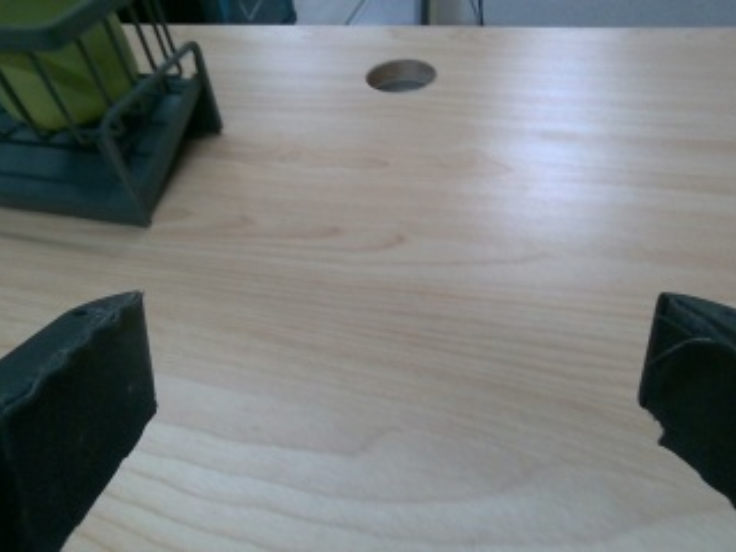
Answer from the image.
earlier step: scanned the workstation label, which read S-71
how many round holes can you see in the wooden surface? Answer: there's one round hole in the surface.
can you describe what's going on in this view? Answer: a pale wood-grain tabletop fills most of the view, with the dark gripper fingers spread open on either side. a dark wire rack holding something yellow-green sits at the upper left, and there's a round hole in the surface toward the back.
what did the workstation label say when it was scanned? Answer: the workstation label read S-71.
How far from the camera would you say pixel 224,65 is, in centimetres? Answer: 38.9 centimeters.
Is pixel 26,313 less than 13 centimeters out from the lens? Answer: Nope.
Would the point seen at 47,60 be farther from the viewpoint than the basket seen at 5,162? Answer: Nope.
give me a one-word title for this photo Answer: tabletop
